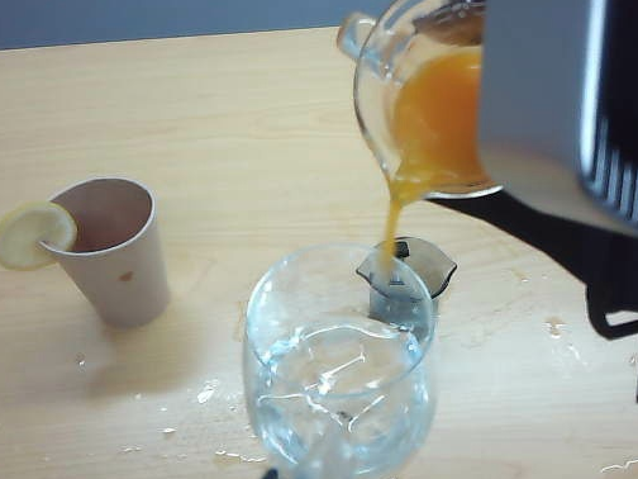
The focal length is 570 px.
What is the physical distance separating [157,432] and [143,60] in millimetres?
478

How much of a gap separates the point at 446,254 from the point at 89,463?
0.304m

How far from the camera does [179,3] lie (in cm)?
70.8

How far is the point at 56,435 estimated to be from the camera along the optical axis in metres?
0.380

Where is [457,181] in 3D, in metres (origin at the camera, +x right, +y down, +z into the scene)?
(0.041, -0.017, 0.170)

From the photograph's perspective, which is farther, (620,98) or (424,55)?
(424,55)

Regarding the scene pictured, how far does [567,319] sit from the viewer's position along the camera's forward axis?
42.7 cm

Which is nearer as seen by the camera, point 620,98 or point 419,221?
point 620,98

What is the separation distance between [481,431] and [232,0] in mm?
576

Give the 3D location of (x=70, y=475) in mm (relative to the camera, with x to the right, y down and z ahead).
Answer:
(-155, 148, 361)

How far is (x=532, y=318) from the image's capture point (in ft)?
1.409

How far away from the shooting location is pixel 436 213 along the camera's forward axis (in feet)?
1.674

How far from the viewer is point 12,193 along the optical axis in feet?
1.786

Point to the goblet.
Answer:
(341, 376)

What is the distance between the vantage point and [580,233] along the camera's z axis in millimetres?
169

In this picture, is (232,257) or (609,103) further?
(232,257)

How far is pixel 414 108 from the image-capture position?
0.567 feet

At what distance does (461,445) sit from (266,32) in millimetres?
566
